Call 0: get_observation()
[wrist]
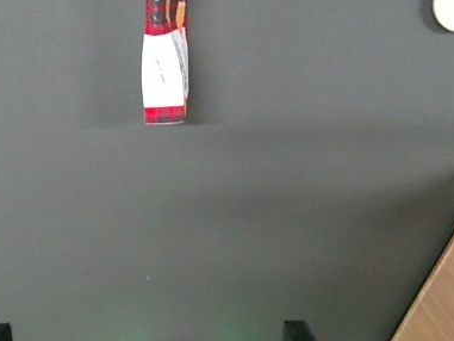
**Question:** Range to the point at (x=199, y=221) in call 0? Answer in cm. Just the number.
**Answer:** 61.4

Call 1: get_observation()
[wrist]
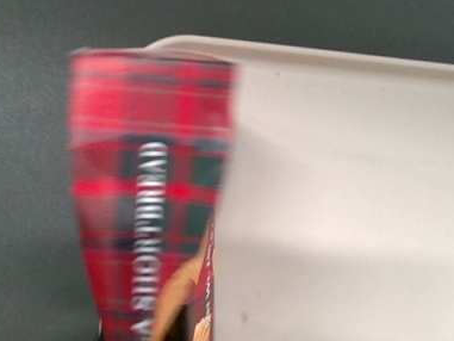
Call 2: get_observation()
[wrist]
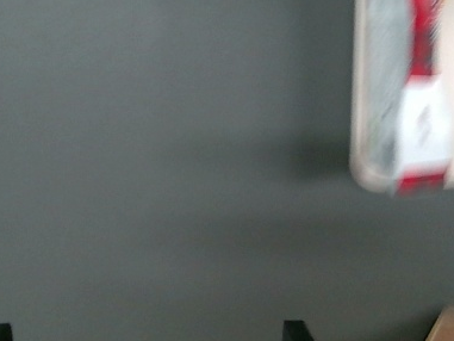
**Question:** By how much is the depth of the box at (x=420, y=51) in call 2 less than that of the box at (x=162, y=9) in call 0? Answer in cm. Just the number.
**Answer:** 8.4

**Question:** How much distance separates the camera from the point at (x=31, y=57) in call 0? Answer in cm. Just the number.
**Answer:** 51.9

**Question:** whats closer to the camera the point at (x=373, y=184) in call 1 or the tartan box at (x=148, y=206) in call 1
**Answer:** tartan box at (x=148, y=206) in call 1

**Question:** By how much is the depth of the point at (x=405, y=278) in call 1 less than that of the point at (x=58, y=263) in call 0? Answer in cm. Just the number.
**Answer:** 39.3

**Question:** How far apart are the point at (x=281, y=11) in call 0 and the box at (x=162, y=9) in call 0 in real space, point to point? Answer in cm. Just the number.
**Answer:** 14.9

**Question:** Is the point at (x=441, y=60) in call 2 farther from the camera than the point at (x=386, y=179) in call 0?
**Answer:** no

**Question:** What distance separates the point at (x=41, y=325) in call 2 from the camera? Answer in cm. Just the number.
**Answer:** 49.9

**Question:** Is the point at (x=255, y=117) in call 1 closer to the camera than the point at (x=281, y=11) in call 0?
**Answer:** yes

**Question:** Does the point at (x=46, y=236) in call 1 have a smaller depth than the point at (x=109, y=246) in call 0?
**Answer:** yes

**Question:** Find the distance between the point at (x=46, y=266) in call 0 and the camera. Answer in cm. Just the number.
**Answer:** 61.9

